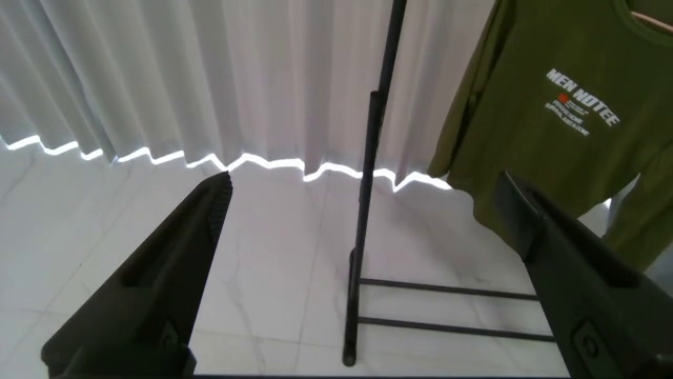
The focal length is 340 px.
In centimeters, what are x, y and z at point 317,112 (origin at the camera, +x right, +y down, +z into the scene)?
(-7.6, -33.5, 141.0)

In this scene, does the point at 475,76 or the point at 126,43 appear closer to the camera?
the point at 475,76

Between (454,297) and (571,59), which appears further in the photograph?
(454,297)

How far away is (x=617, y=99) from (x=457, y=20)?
28.15 inches

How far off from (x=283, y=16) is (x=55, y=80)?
954 millimetres

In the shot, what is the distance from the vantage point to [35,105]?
56.11 inches

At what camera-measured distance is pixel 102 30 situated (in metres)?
1.199

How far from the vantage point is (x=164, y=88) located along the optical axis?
1.353 m

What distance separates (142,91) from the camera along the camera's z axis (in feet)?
4.517

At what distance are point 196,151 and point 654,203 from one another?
1.578m

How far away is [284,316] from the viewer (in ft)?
3.593

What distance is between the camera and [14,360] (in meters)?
0.936

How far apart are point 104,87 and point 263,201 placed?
0.788 m

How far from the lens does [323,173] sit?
1.612m

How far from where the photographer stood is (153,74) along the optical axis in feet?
4.374

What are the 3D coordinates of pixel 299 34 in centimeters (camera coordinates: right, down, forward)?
(-12.9, -56.3, 119.7)

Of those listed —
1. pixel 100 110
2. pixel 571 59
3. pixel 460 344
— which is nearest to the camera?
pixel 571 59

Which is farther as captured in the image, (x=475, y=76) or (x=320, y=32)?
(x=320, y=32)

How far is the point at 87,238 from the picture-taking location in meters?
1.257

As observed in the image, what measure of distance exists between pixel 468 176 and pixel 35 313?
4.421ft

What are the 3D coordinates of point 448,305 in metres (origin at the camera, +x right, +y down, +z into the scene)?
(0.384, 0.383, 1.152)

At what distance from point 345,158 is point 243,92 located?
531mm

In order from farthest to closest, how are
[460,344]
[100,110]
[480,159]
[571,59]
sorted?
[100,110], [460,344], [480,159], [571,59]
